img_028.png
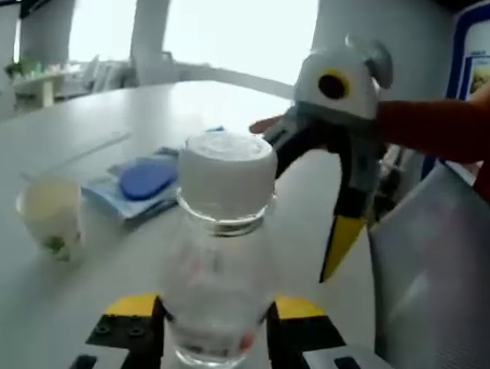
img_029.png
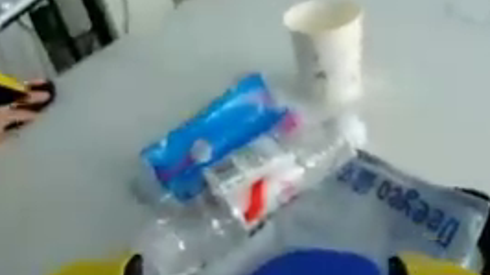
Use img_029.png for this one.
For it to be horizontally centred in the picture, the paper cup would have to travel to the left.
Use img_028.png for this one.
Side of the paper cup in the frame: left.
